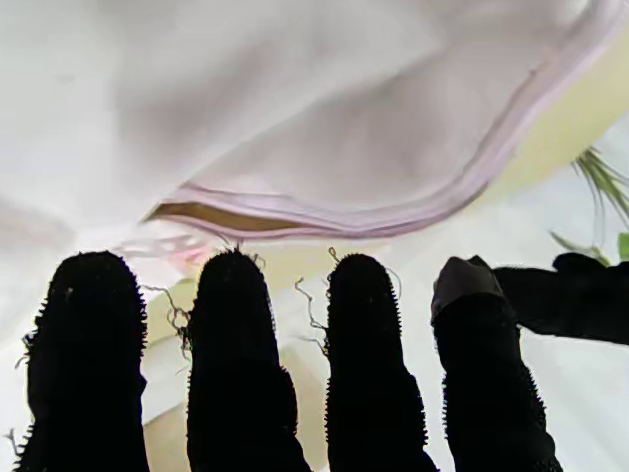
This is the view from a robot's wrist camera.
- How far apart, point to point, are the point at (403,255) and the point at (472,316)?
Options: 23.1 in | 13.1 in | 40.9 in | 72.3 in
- 23.1 in
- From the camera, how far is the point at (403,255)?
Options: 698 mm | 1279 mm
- 698 mm
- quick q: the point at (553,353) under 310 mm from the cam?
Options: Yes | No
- No
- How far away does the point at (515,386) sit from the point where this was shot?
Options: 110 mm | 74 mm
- 110 mm
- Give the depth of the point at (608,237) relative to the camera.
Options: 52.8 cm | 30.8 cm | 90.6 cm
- 90.6 cm
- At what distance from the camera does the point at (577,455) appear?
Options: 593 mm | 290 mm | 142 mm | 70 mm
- 593 mm
